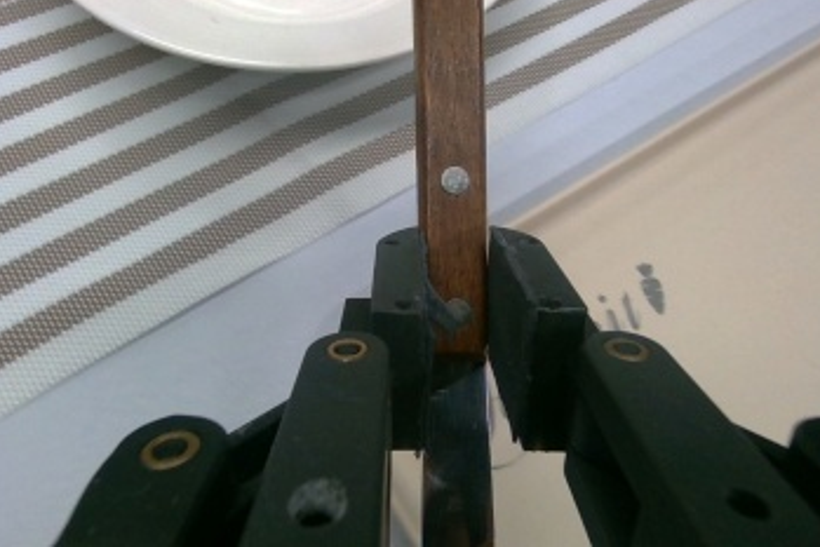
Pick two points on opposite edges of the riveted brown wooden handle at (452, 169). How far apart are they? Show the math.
Physical size ~ 1.3 cm
Edge pixels: (417, 170), (485, 169)
Size in the image = sqrt((485 - 417)**2 + (170 - 169)**2) = 68 px
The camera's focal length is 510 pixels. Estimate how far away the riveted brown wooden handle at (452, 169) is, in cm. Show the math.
Distance = focal length * physical size / size in the image = 510 * 1.3 / 68 = 9.8 cm
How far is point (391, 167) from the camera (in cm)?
20.5
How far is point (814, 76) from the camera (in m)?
0.241
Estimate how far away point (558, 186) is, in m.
0.210
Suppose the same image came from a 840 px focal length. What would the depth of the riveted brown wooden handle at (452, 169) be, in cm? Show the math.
Distance = focal length * physical size / size in the image = 840 * 1.3 / 68 = 16.1 cm
